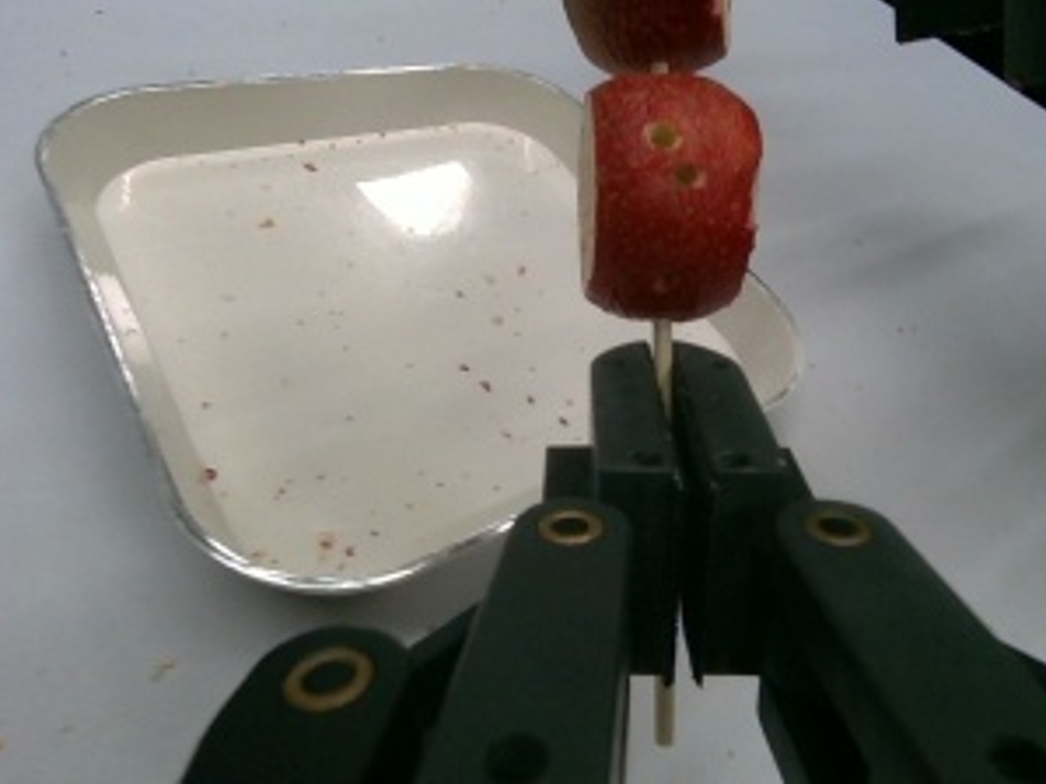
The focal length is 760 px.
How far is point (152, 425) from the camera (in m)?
0.133
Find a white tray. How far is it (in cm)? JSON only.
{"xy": [320, 222], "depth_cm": 20.0}
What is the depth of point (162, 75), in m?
0.229
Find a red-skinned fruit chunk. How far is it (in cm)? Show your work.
Position in the image: (669, 131)
Edges: (669, 75), (669, 320)
Size in pixels = 320 - 75 = 245 px
Physical size ≈ 2.8 cm
Depth = focal length * physical size / size in pixels = 760 * 2.8 / 245 = 8.7 cm
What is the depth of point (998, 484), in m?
0.208
